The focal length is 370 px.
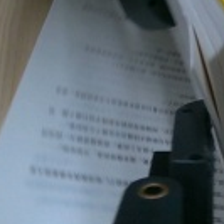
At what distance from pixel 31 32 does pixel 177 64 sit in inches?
3.55

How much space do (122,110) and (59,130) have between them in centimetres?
3.6

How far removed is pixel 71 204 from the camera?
179 mm

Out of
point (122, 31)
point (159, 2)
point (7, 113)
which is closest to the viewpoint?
point (159, 2)

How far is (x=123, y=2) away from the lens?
0.142 metres

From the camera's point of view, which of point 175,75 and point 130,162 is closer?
point 130,162

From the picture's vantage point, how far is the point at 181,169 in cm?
7.4

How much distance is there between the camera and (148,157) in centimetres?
19.6

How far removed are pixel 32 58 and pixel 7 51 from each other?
0.013m

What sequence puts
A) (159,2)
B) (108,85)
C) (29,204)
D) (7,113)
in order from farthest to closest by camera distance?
(108,85) > (7,113) > (29,204) > (159,2)

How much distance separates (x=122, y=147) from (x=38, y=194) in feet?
0.153

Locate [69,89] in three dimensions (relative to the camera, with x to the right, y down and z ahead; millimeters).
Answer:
(-22, -12, 217)

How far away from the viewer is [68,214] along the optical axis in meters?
0.176

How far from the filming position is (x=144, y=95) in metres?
0.221

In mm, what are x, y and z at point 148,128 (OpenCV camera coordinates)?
(21, 9, 207)

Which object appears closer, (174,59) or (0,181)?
(0,181)

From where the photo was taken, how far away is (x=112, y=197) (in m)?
0.182

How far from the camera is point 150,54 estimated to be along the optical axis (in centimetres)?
23.9

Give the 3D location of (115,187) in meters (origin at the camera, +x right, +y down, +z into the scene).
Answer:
(0.002, 0.037, 0.185)

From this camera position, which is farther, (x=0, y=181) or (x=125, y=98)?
(x=125, y=98)

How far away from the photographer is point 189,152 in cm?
7.8

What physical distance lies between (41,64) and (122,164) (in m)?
0.076
